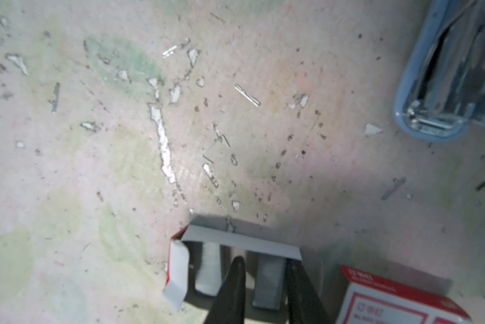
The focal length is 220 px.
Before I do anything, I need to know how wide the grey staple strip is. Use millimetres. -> 12 millimetres
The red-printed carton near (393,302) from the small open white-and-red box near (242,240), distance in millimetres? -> 64 millimetres
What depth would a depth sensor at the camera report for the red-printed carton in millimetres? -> 86 millimetres
